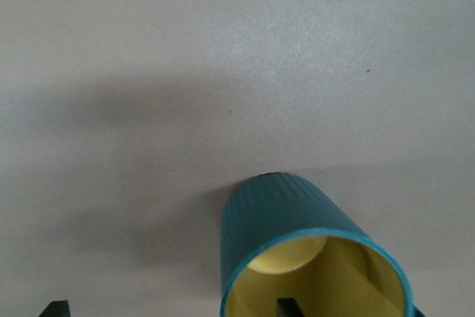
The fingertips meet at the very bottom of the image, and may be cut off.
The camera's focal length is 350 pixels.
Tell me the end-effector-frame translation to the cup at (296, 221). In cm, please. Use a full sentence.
Your fingertips get to the cup at (296, 221) if you move the hand 5.5 cm to the right, 4.0 cm up and 0.2 cm back.
